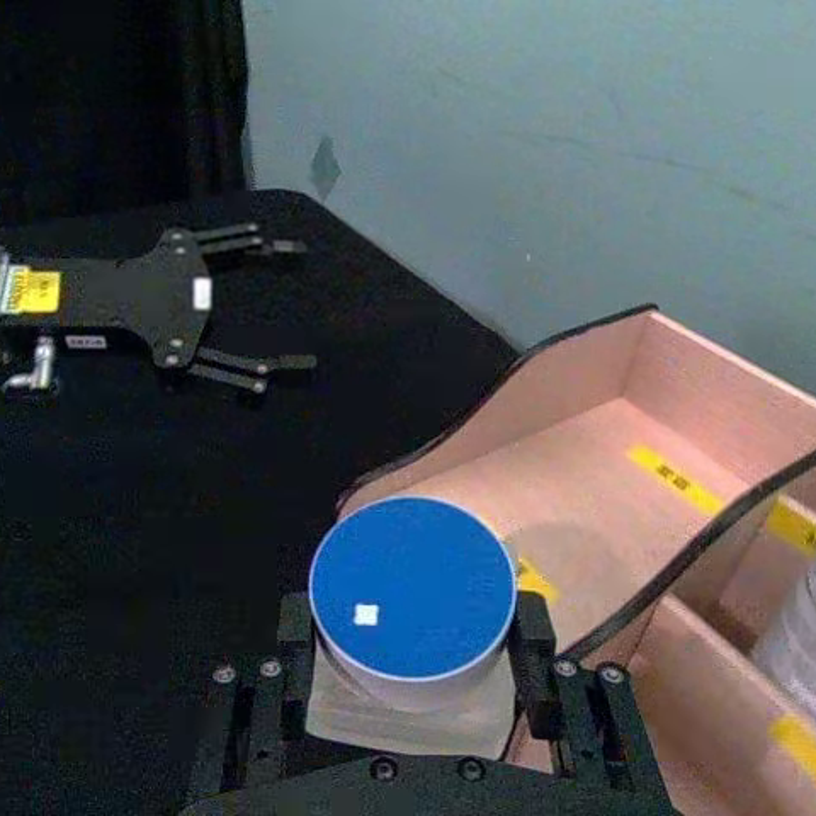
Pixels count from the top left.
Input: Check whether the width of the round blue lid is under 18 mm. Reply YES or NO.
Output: NO.
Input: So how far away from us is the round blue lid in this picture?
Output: 149 mm.
